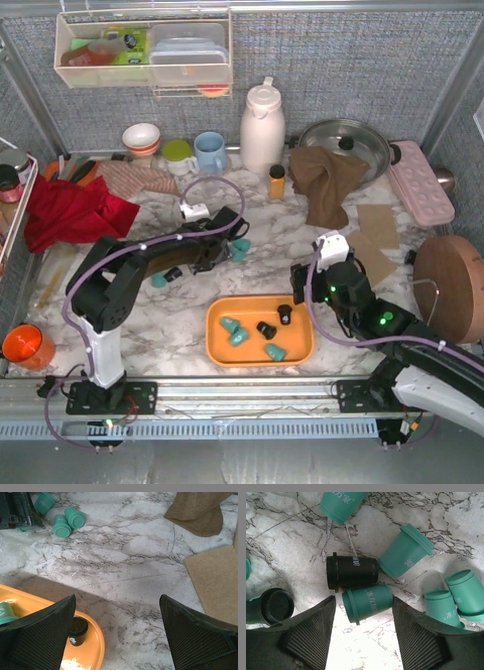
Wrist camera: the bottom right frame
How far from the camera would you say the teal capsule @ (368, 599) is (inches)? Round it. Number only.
5
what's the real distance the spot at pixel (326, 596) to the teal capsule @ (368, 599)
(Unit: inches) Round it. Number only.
2
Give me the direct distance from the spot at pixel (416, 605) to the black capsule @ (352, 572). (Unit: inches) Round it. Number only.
3
